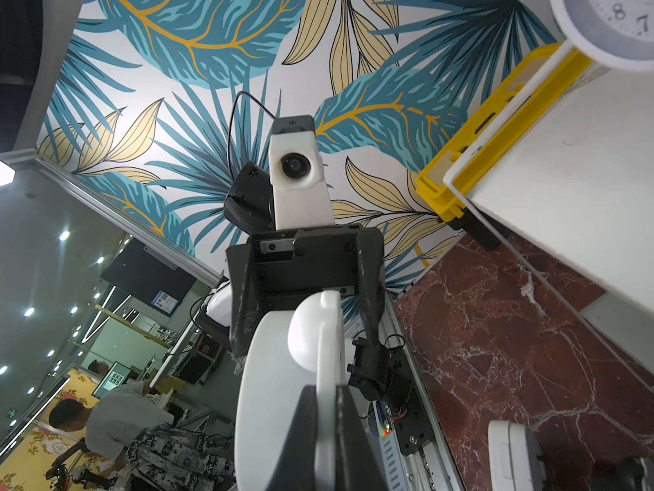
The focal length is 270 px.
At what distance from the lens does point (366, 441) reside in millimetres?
70

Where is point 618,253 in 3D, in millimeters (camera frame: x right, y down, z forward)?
(118, 3, 113)

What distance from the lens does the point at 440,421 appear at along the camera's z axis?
1.610ft

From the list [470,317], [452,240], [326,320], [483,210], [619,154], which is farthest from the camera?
[452,240]

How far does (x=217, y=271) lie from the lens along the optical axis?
80.6cm

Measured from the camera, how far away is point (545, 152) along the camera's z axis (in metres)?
0.173

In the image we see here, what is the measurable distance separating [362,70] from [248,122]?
0.280 m

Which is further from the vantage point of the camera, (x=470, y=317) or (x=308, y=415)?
(x=470, y=317)

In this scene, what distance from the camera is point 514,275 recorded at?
530 mm

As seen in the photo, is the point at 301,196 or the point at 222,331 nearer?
the point at 301,196

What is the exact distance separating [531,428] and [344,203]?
537 millimetres

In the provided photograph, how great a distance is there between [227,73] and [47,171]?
19.77 inches

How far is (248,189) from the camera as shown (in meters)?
0.284

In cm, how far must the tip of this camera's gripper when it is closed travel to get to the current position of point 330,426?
1.7

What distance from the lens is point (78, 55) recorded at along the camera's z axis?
22.48 inches

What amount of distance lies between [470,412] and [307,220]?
1.456 feet

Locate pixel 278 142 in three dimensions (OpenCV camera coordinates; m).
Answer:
(-0.032, -0.063, 0.180)

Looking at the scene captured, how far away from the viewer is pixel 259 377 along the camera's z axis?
0.116m

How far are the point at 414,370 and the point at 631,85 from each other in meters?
0.545

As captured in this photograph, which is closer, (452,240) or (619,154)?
(619,154)

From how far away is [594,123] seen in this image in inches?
6.12

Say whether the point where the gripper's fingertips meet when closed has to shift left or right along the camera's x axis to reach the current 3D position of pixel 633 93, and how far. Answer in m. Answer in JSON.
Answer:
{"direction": "right", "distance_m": 0.162}

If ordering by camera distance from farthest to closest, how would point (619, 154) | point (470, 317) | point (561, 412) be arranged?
point (470, 317) → point (561, 412) → point (619, 154)

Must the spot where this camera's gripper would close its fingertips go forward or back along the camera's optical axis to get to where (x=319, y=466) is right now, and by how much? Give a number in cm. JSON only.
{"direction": "back", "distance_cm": 2.3}

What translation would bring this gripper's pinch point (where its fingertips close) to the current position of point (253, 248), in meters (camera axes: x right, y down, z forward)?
(-0.056, -0.047, 0.113)

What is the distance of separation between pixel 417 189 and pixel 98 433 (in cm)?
267.8

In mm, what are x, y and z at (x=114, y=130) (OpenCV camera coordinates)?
(-499, -251, 635)
